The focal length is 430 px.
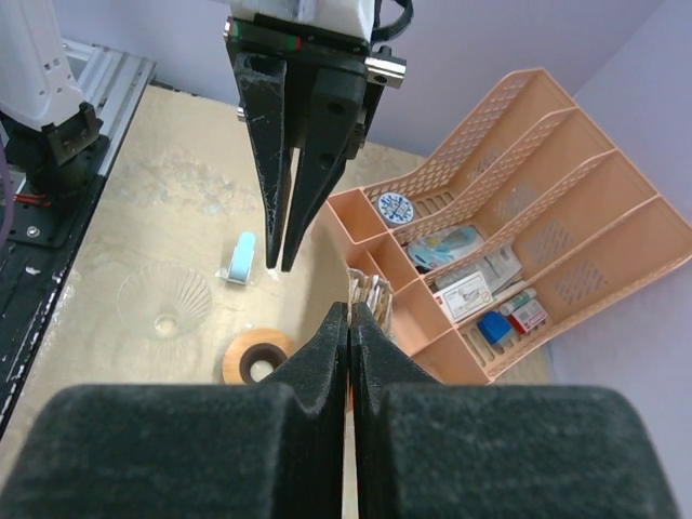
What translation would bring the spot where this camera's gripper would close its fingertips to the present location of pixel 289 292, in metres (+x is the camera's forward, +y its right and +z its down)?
(0.457, -0.090, 0.023)

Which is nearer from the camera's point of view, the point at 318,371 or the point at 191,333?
the point at 318,371

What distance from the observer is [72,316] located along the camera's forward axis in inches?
19.59

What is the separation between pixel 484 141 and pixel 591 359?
0.392 metres

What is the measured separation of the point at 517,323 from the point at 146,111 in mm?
699

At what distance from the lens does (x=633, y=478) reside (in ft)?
0.099

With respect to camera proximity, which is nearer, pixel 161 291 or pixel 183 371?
pixel 183 371

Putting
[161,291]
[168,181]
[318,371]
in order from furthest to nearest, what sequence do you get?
[168,181] → [161,291] → [318,371]

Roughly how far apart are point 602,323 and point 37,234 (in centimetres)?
79.5

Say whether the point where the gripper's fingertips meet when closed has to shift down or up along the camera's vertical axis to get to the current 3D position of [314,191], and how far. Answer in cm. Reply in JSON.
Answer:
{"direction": "up", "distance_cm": 5.4}

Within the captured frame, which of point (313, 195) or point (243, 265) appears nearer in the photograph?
point (313, 195)

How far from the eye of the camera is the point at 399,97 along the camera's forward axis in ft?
2.574

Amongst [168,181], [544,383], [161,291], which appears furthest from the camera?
[544,383]

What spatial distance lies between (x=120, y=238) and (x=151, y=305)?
10.9 cm

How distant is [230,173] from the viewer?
0.678 m

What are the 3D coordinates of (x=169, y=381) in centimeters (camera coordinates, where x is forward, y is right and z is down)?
(49.6, -21.6, 13.6)

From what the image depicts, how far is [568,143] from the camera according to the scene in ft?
1.996

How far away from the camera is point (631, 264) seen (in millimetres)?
590

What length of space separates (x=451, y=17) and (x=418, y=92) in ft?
0.457

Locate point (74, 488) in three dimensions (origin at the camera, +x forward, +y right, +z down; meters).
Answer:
(0.030, -0.020, 0.016)

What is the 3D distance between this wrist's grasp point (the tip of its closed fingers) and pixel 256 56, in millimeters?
114

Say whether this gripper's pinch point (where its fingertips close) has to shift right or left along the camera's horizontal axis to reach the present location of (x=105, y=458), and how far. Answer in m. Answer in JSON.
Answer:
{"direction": "left", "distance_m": 0.017}

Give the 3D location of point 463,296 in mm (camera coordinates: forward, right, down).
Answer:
(640, 166, 48)

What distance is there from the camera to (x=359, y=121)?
21.8 cm

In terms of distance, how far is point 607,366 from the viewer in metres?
0.627

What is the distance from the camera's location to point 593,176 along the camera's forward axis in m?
0.594

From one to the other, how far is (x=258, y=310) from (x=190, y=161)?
0.273m
